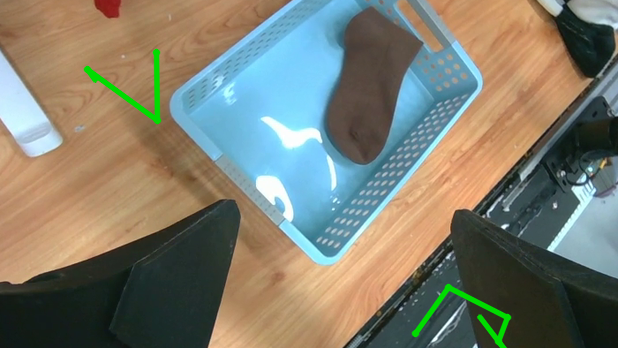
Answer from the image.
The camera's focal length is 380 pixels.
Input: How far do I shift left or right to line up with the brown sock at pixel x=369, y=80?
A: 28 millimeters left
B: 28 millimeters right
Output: B
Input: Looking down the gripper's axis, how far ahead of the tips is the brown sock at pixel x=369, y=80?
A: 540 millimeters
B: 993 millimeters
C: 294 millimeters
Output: C
